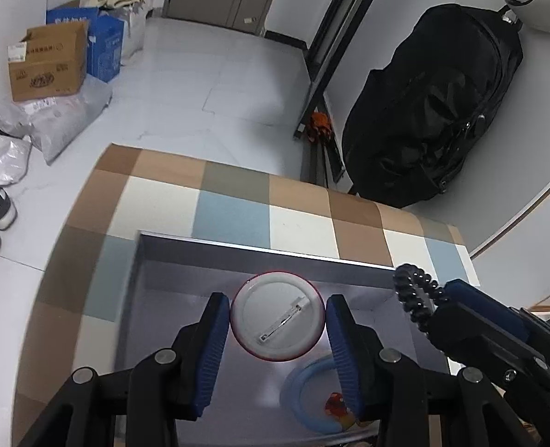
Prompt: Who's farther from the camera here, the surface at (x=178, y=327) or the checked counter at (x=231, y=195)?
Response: The checked counter at (x=231, y=195).

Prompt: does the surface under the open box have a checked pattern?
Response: Yes, it's covered in coloured checks.

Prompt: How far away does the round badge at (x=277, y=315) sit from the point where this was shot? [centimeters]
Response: Approx. 11.4 cm.

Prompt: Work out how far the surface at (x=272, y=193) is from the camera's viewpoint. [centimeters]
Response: Approx. 26.4 cm.

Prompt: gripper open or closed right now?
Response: Closed on a round disc

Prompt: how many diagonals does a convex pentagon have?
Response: A convex pentagon has five diagonals.

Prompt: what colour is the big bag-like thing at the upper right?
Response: Black

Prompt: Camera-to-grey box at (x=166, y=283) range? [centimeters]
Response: Approx. 16.2 cm.

